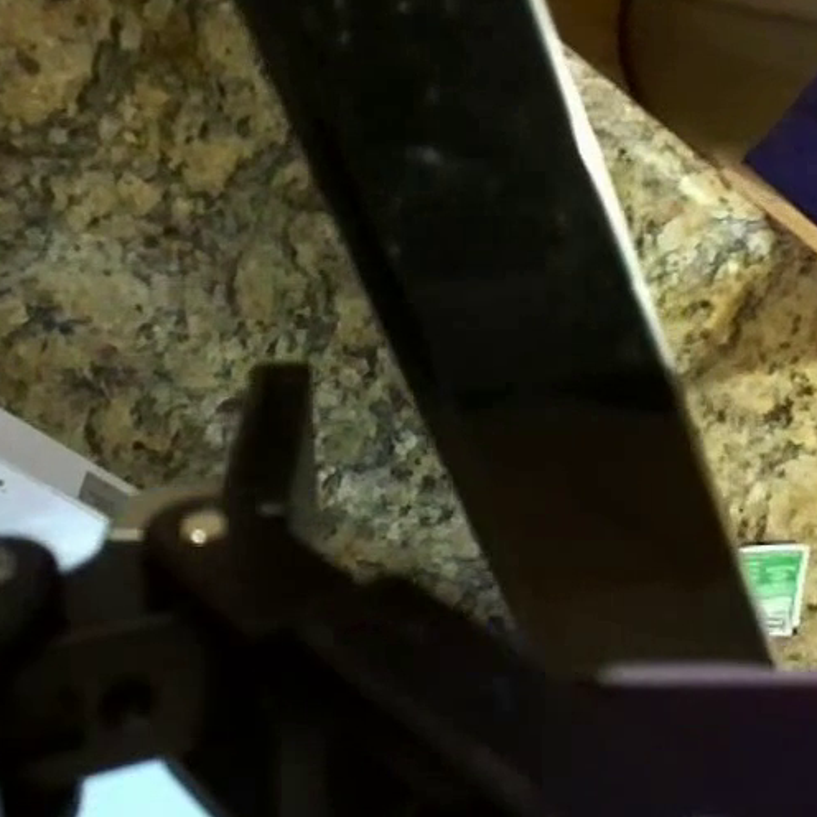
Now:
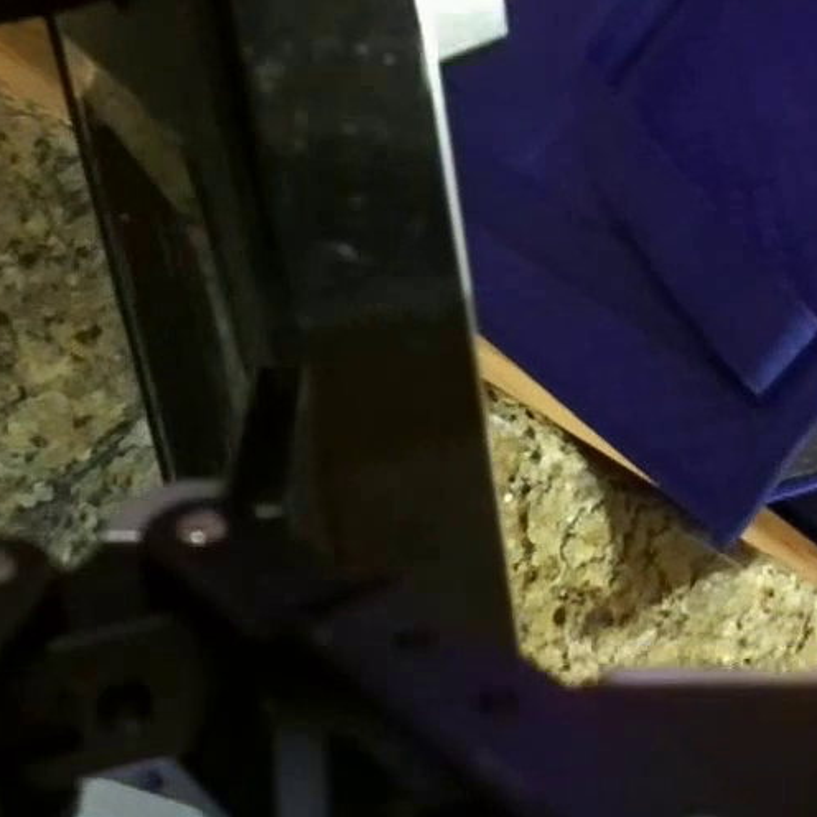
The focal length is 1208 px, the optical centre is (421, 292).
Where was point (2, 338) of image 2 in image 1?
hidden
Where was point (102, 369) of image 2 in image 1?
hidden
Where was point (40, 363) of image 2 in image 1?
hidden
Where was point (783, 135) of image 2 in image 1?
out of view
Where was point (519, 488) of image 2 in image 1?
out of view
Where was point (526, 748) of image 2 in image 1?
on the gripper
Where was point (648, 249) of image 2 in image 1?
out of view
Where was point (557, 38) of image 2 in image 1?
out of view
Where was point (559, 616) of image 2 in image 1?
out of view
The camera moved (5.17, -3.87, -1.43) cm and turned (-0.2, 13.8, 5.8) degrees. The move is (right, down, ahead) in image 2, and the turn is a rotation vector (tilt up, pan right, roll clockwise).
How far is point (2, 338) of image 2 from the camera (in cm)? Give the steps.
Same point in image 1: hidden, so can't triangulate
Estimated depth ≈ 45.0 cm
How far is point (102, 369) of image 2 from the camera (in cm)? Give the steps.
Same point in image 1: hidden, so can't triangulate
Estimated depth ≈ 46.8 cm
